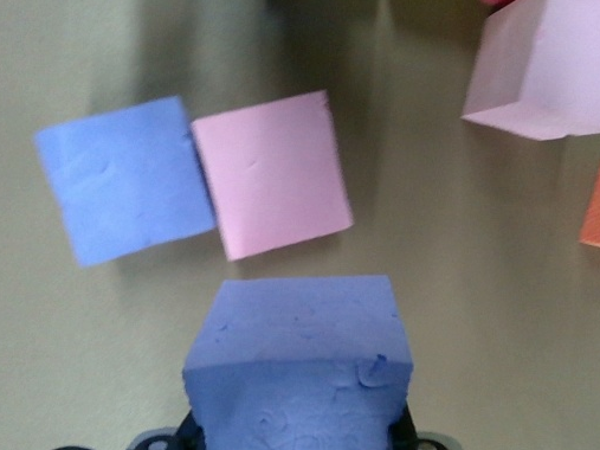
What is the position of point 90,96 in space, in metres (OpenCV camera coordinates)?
(-0.109, -0.067, 0.250)

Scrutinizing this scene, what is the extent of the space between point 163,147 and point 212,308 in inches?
3.37

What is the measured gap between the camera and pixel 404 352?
122 millimetres

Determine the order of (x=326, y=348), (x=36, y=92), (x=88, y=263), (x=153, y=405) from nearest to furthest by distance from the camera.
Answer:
(x=326, y=348) < (x=88, y=263) < (x=36, y=92) < (x=153, y=405)

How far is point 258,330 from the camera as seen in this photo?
0.134m

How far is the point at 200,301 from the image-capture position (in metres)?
0.267

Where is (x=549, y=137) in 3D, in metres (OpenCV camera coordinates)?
(0.157, -0.055, 0.280)

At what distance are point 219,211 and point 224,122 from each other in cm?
3.8

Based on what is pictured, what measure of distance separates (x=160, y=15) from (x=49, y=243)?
0.134 meters

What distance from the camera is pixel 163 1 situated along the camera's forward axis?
25.2 centimetres

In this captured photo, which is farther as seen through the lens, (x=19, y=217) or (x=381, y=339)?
(x=19, y=217)

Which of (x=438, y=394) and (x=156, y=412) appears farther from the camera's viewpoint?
(x=438, y=394)

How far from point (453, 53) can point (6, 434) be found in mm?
337

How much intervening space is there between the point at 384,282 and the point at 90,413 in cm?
19.9

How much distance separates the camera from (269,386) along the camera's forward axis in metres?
0.120

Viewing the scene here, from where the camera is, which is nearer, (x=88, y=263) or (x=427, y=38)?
(x=88, y=263)

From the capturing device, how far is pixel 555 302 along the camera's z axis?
30.4 centimetres

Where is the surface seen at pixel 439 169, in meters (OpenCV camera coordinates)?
(0.088, -0.034, 0.283)

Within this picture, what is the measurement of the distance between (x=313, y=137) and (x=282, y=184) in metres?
0.025

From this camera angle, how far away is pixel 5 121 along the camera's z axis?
0.805ft

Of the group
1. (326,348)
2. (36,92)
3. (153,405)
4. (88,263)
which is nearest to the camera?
(326,348)

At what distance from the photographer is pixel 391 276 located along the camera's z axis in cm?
28.4

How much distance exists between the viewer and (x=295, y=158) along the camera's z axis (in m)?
0.209
